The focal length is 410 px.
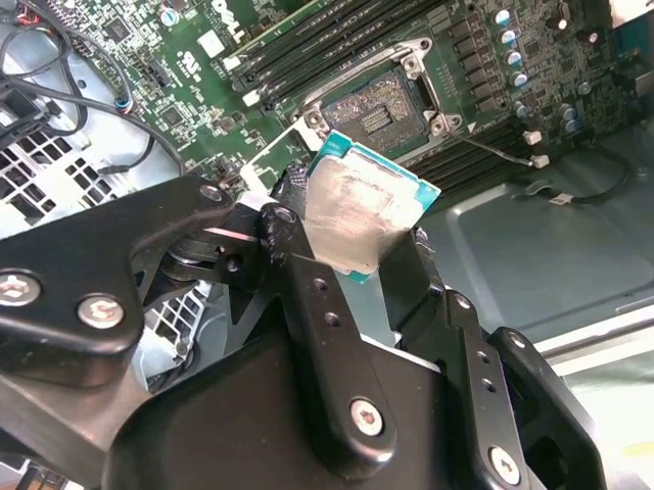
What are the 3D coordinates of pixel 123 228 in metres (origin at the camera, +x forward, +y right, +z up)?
(0.078, -0.039, 0.003)

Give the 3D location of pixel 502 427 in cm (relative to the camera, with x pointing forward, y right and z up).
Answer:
(7.6, 3.3, -3.5)

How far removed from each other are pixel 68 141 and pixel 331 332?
310mm

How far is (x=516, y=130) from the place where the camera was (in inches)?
10.99

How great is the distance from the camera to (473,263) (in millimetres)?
267

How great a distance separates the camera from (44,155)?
275mm

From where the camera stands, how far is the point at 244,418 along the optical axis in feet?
0.197

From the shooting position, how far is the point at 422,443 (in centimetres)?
7.1

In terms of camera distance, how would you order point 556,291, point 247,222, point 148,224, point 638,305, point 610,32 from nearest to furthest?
point 148,224 < point 247,222 < point 638,305 < point 556,291 < point 610,32

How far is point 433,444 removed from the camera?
7.2cm

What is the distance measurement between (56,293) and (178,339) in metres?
0.276

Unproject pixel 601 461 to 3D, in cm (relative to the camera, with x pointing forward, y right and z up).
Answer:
(8.0, 5.5, -4.4)

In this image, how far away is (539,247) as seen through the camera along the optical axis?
0.250m

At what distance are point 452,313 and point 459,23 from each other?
0.205m

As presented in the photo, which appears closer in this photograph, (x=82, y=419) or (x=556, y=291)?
(x=82, y=419)

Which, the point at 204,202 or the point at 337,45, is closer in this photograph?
the point at 204,202

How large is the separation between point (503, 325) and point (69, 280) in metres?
0.214

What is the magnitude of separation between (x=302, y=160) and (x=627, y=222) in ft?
0.677

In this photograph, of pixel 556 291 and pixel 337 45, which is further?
pixel 337 45

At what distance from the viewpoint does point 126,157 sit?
31.0cm

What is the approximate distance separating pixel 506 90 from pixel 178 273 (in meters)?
0.250

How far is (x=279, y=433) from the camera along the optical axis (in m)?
0.061

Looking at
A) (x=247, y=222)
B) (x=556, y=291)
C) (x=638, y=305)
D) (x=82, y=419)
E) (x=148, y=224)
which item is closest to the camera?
(x=82, y=419)
